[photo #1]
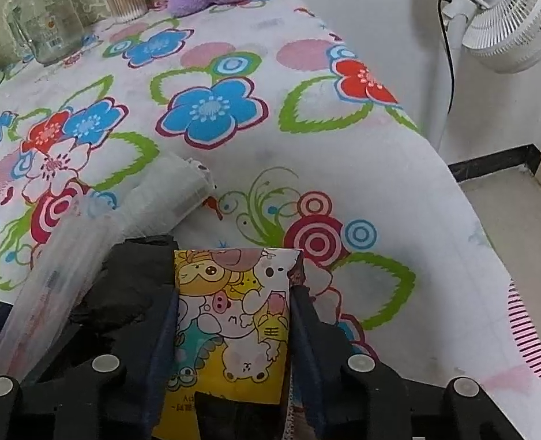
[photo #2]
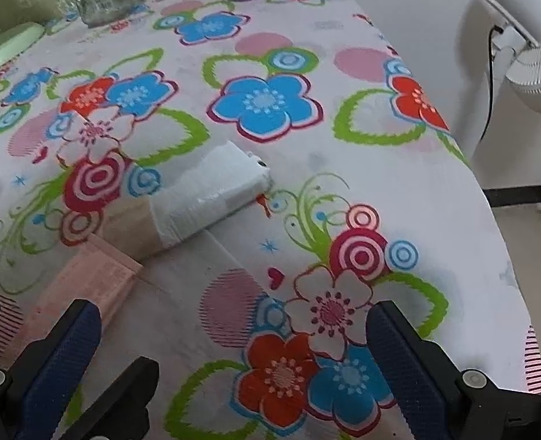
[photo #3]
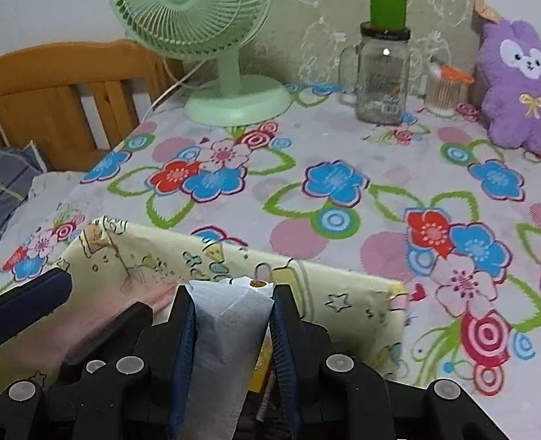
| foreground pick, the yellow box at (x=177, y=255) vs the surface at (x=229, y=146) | the yellow box at (x=177, y=255) |
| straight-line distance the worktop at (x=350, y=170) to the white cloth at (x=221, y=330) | 13 inches |
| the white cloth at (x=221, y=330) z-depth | 4 inches |
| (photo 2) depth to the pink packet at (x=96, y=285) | 6 inches |
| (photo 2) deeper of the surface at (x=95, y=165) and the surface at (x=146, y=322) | the surface at (x=95, y=165) |
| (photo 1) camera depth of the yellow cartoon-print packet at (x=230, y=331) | 4 inches |
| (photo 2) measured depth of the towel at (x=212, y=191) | 7 inches |
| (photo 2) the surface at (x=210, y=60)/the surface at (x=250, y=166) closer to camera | the surface at (x=250, y=166) |
